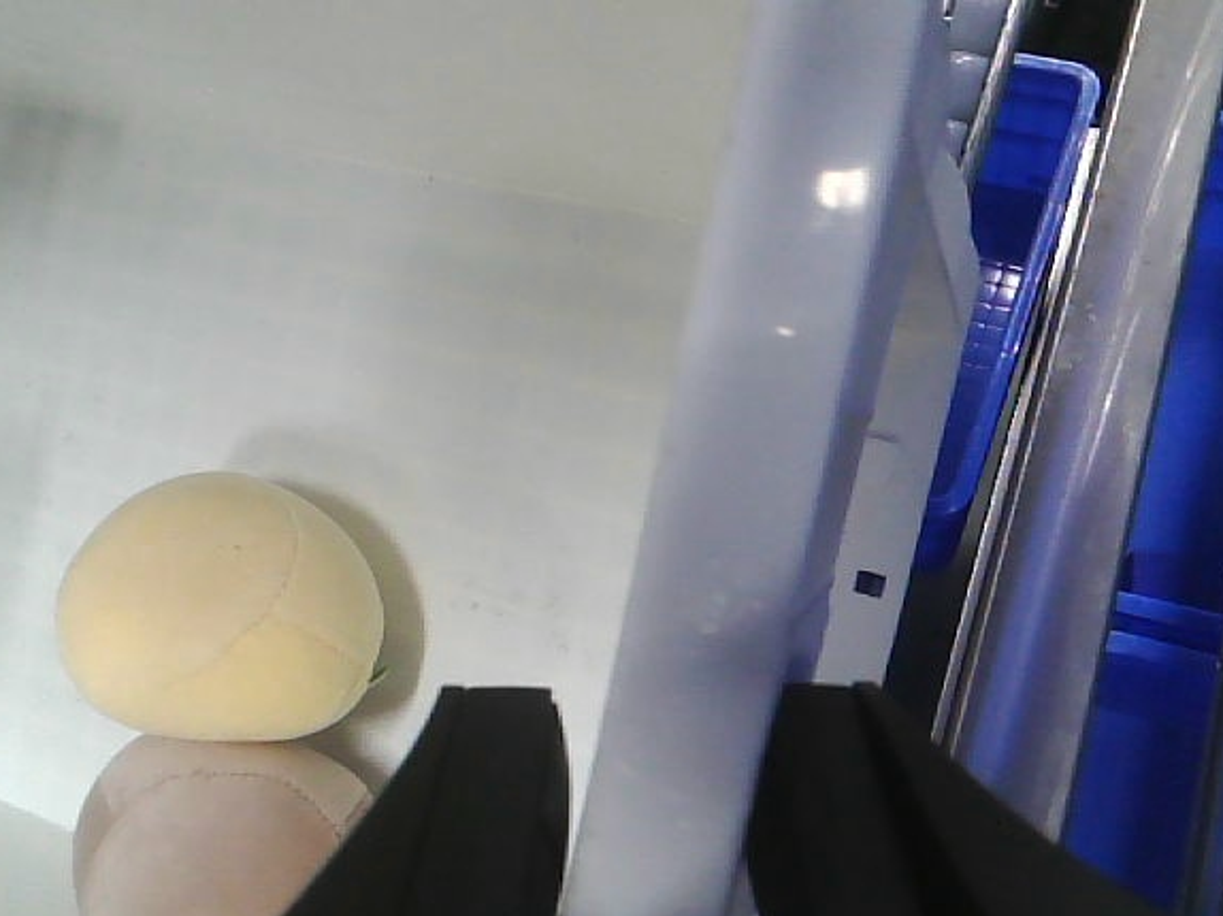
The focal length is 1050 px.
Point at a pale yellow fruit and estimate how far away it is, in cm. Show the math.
Pixel: (218, 606)
Edge pixels: (220, 473), (220, 738)
Span in the image = 738 − 473 = 265 px
Actual span ≈ 7.3 cm
Depth = focal length × actual span / span in the image = 1050 × 7.3 / 265 = 28.9 cm
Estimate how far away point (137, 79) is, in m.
0.327
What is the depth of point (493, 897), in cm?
7.8
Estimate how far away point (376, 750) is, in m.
0.331
